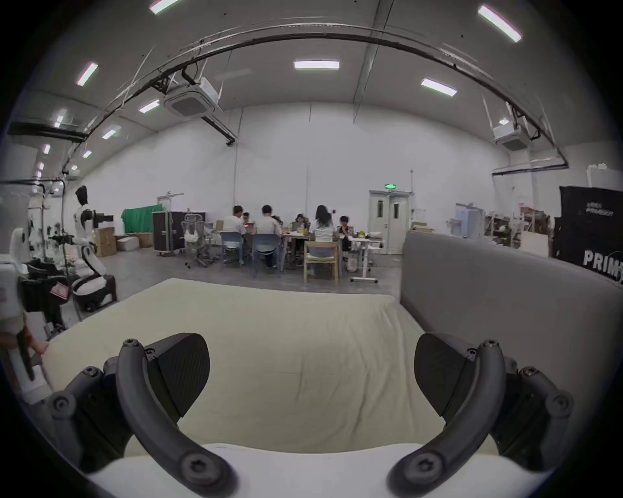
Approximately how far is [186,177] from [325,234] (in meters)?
6.68

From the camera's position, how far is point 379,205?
5974 millimetres

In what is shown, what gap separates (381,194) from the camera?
5909 mm

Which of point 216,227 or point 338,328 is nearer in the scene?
point 338,328

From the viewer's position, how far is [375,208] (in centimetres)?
599.5

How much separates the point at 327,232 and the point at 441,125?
7.26 m

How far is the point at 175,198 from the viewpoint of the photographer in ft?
20.27

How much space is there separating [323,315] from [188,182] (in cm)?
770.7

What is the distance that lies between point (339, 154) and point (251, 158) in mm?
3043

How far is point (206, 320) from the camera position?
875 mm

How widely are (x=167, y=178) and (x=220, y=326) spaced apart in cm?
848.3

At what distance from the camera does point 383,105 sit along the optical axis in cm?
508.3

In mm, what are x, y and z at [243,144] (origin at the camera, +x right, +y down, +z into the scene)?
(-2457, -3816, 5737)

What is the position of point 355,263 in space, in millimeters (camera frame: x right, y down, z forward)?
(934, 292, 3886)

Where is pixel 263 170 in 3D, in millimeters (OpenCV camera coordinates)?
(-1651, -2717, 5875)

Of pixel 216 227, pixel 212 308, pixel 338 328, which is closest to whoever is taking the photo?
pixel 338 328

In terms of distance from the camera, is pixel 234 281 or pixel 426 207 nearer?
pixel 234 281

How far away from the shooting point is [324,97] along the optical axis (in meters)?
5.09

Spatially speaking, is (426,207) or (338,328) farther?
(426,207)

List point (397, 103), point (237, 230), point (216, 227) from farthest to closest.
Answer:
point (397, 103) > point (216, 227) > point (237, 230)

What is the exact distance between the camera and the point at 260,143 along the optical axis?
571.8 centimetres

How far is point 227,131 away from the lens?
16.472ft

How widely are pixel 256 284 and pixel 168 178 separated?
7.10m
